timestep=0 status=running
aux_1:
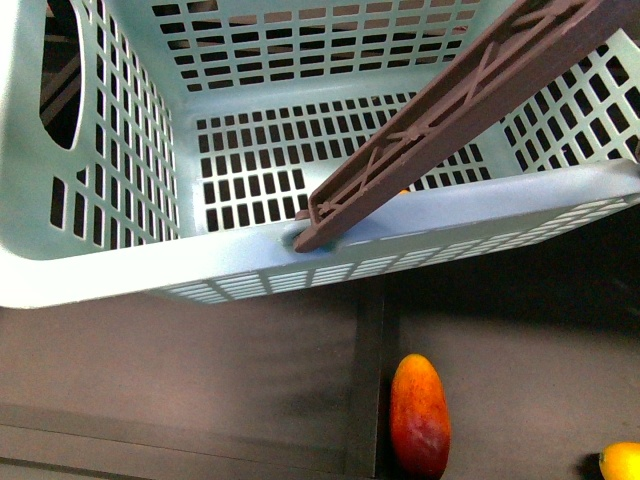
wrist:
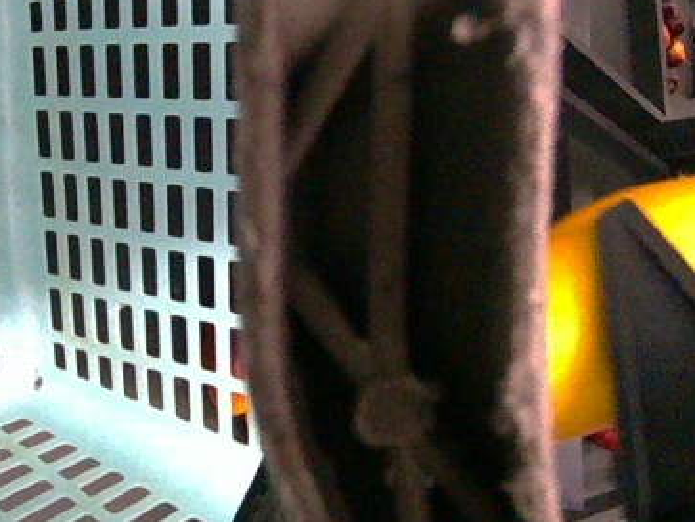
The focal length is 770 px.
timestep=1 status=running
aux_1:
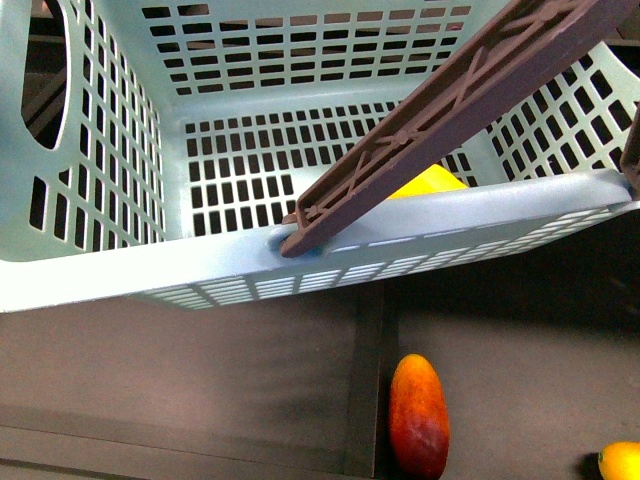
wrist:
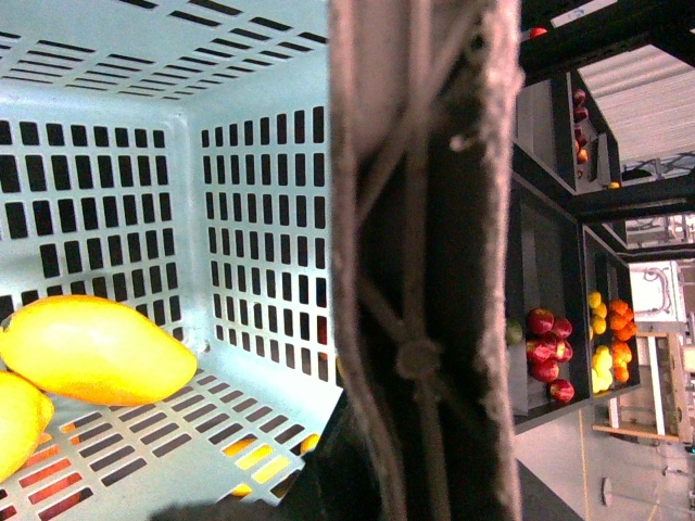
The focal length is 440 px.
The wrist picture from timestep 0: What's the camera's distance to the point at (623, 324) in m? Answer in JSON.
{"result_m": 0.171}
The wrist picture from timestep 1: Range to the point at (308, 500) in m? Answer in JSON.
{"result_m": 0.055}
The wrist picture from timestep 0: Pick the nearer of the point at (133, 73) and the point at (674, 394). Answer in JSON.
{"result": "point at (674, 394)"}
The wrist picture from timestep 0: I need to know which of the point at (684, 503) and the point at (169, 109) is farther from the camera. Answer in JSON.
{"result": "point at (169, 109)"}
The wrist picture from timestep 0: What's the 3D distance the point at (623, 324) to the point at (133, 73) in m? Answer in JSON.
{"result_m": 0.190}
